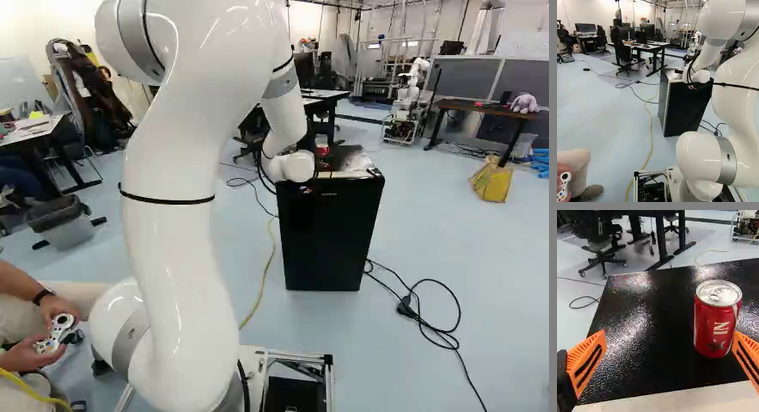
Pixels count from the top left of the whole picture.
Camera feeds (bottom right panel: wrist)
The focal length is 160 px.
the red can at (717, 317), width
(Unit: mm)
53 mm
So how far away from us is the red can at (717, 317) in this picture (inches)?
7.6 in
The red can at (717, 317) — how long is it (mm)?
115 mm
